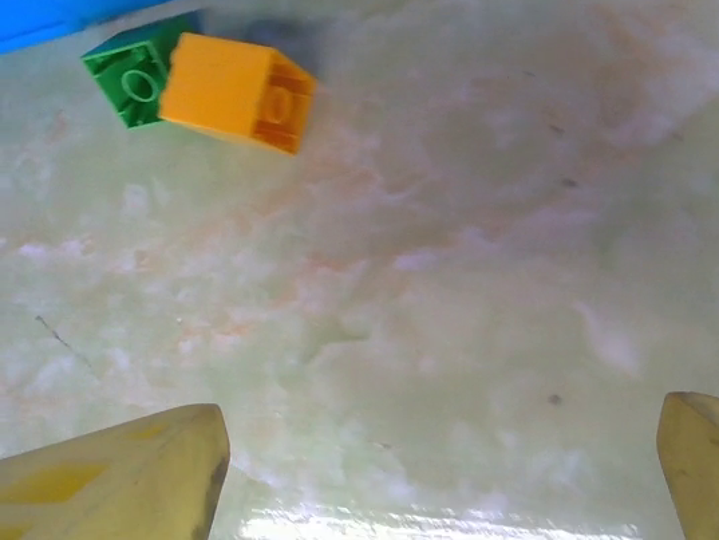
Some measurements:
Question: If a left-to-right scan line sweeps across the photo, does it pass the gripper before or after the orange lego near x=233, y=90?
(A) before
(B) after
Answer: B

Question: Suppose the picture is rotated 180 degrees. Which side of the gripper would the orange lego near x=233, y=90 then be on, left or right?
(A) right
(B) left
Answer: A

